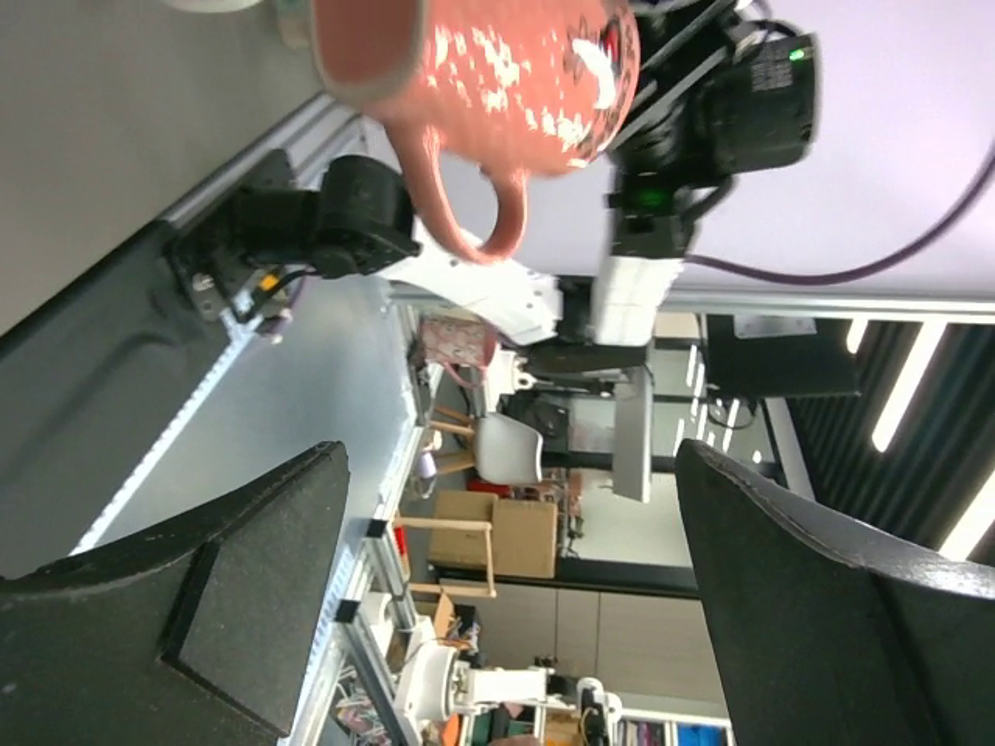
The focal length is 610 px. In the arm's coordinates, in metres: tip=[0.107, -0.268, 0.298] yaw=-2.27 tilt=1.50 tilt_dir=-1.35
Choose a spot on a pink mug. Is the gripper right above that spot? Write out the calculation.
Pink mug: pixel (482, 70)
Where the gripper would land: left of the picture
Error right in the picture: about 0.000 m
Error up in the picture: about 0.097 m
Picture right, in the arm's axes = (cos(yaw), sin(yaw)) = (cos(-2.27), sin(-2.27)) = (-0.644, -0.765)
Picture up, in the arm's axes = (-sin(yaw), cos(yaw)) = (0.765, -0.644)
Move = error right * picture right + error up * picture up = 0.000 * (-0.644, -0.765) + 0.097 * (0.765, -0.644) = (0.074, -0.062) m
Goal = tip + move = (0.107, -0.268) + (0.074, -0.062) = (0.181, -0.330) m
Distance to move = sqrt(0.074^2 + (-0.062)^2) = 0.097 m
Lined up (within 0.02 m)? 0.097 >= 0.02, so no
